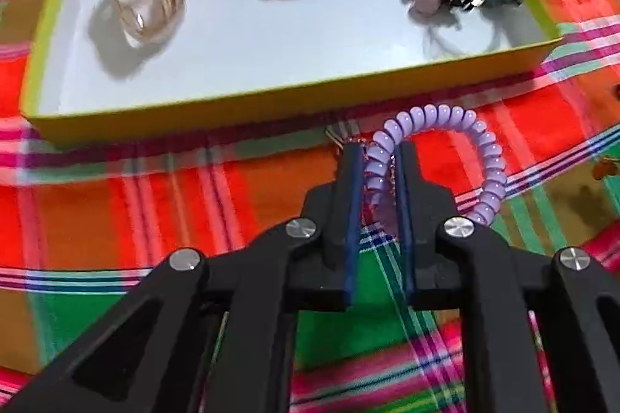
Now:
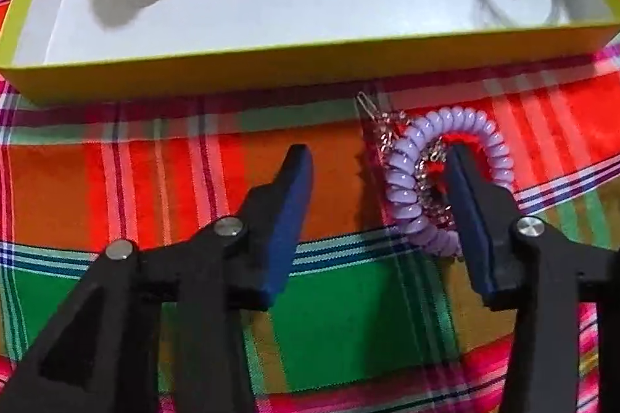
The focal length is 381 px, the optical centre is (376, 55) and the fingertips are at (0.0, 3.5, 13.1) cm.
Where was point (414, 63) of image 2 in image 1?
[376, 93]
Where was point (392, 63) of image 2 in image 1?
[358, 95]
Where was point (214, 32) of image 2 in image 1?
[210, 79]
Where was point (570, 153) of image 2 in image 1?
[516, 156]
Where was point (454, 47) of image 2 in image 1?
[409, 78]
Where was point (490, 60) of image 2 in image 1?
[441, 85]
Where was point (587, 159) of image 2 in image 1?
[531, 160]
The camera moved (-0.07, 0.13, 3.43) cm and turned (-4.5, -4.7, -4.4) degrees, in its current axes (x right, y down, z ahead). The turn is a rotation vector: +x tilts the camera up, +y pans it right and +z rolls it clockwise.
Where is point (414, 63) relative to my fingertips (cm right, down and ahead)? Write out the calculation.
Match in image 1: (376, 93)
Lens distortion: too large to triangulate
Estimated depth ≈ 14.1 cm
Right of the camera = (x - centre x) · depth / focal length = (414 - 376) · 14.1 / 381 = 1.4 cm
Down from the camera = (y - centre y) · depth / focal length = (63 - 55) · 14.1 / 381 = 0.3 cm
From the fingertips = (right, down, depth) - fingertips = (1.4, 0.3, 14.1) - (0.0, 3.5, 13.1) = (1.4, -3.2, 1.0) cm
If I closed now, would that point be between the fingertips? no
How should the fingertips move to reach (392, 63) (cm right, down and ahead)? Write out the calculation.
Match in image 1: (358, 95)
Lens distortion: small
Without the rotation = (358, 95) rotated by (4.5, 4.7, 4.4) degrees = (387, 65)
Parallax in x = 387 - 392 = -5 px, too small to triangulate
Estimated depth ≈ 13.7 cm
Right of the camera = (x - centre x) · depth / focal length = (392 - 376) · 13.7 / 381 = 0.6 cm
Down from the camera = (y - centre y) · depth / focal length = (63 - 55) · 13.7 / 381 = 0.3 cm
From the fingertips = (right, down, depth) - fingertips = (0.6, 0.3, 13.7) - (0.0, 3.5, 13.1) = (0.6, -3.2, 0.6) cm
If I closed now, would that point be between the fingertips? no
